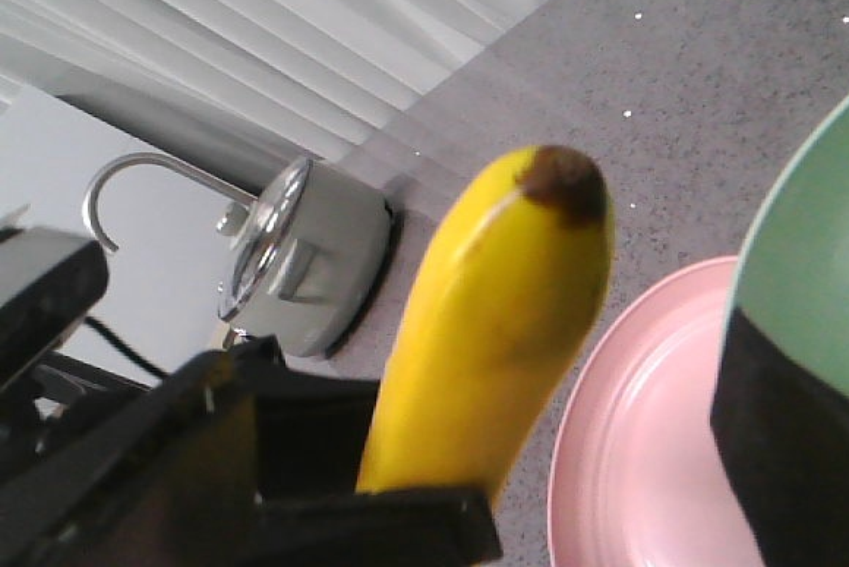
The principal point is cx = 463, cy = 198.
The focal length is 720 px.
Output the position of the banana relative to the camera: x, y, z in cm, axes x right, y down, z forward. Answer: (0.8, 1.3, 11.4)
